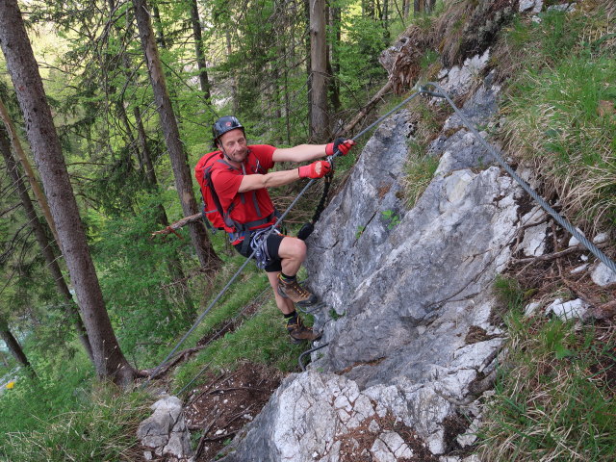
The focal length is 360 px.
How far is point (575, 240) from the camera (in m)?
2.40
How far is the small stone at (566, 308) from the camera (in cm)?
206.4
